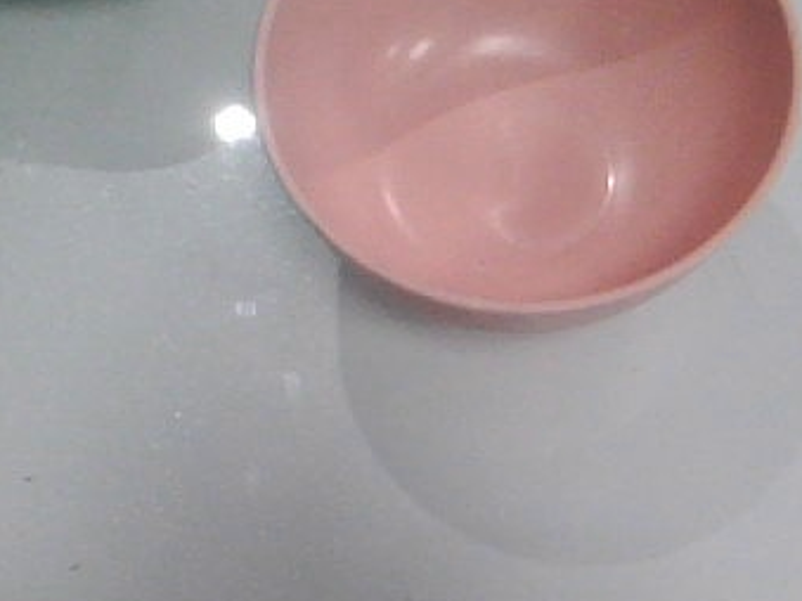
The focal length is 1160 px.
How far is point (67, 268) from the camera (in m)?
0.347
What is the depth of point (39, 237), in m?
0.350
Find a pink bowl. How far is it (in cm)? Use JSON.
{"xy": [528, 100], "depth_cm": 33.7}
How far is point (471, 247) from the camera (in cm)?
32.5
